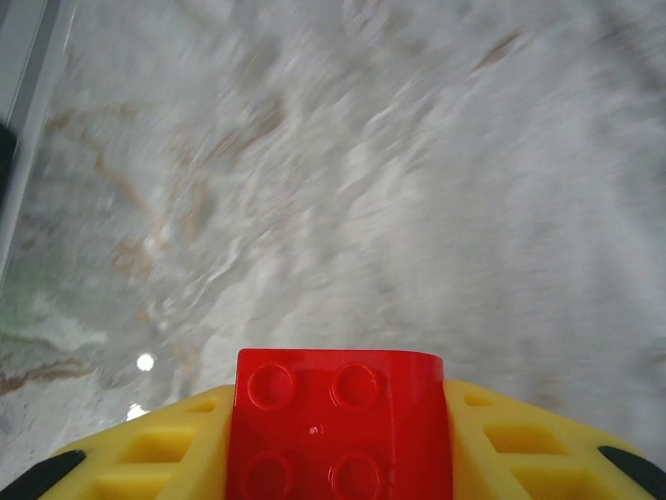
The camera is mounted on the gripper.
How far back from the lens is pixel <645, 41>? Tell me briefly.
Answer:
Looks like 254 mm.
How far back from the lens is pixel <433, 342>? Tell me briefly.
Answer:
Looks like 165 mm.
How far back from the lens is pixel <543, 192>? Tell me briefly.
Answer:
Looks like 199 mm.
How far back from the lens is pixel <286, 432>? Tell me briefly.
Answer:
Looks like 77 mm.
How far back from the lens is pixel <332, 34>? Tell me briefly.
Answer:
Looks like 247 mm.
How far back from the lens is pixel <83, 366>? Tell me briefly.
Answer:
Looks like 156 mm.
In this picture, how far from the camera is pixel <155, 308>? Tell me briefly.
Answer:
Somewhere near 167 mm.
